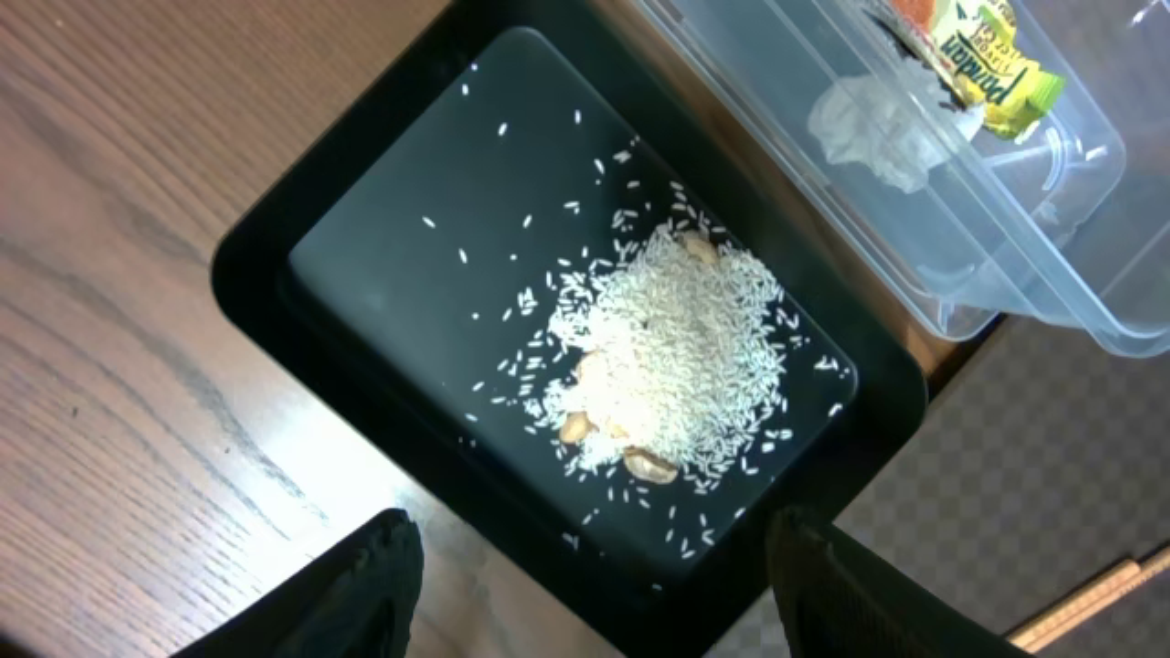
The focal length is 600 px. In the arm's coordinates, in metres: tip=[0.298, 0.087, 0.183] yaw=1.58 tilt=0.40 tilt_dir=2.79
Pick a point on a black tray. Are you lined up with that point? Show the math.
Black tray: at (348, 286)
Going straight down, the gripper lands at: (527, 365)
Offset right in the picture ≈ -0.082 m
Offset up in the picture ≈ 0.037 m
Picture right, in the arm's axes = (cos(yaw), sin(yaw)) = (cos(1.58), sin(1.58)) = (-0.009, 1.000)
Picture up, in the arm's axes = (-sin(yaw), cos(yaw)) = (-1.000, -0.009)
Move = offset right × picture right + offset up × picture up = -0.082 × (-0.009, 1.000) + 0.037 × (-1.000, -0.009) = (-0.036, -0.082) m
Target = tip + move = (0.298, 0.087) + (-0.036, -0.082) = (0.262, 0.005) m
Distance to move = √((-0.036)² + (-0.082)²) = 0.090 m
Lined up (within 0.02 m)? 0.090 ≥ 0.02, so no
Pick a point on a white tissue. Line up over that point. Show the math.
White tissue: at (867, 128)
Going straight down, the gripper lands at: (527, 365)
Offset right in the picture ≈ 0.135 m
Offset up in the picture ≈ 0.104 m
Picture right, in the arm's axes = (cos(yaw), sin(yaw)) = (cos(1.58), sin(1.58)) = (-0.009, 1.000)
Picture up, in the arm's axes = (-sin(yaw), cos(yaw)) = (-1.000, -0.009)
Move = offset right × picture right + offset up × picture up = 0.135 × (-0.009, 1.000) + 0.104 × (-1.000, -0.009) = (-0.105, 0.134) m
Target = tip + move = (0.298, 0.087) + (-0.105, 0.134) = (0.193, 0.221) m
Distance to move = √((-0.105)² + 0.134²) = 0.170 m
Lined up already (within 0.02 m)? 0.170 ≥ 0.02, so no
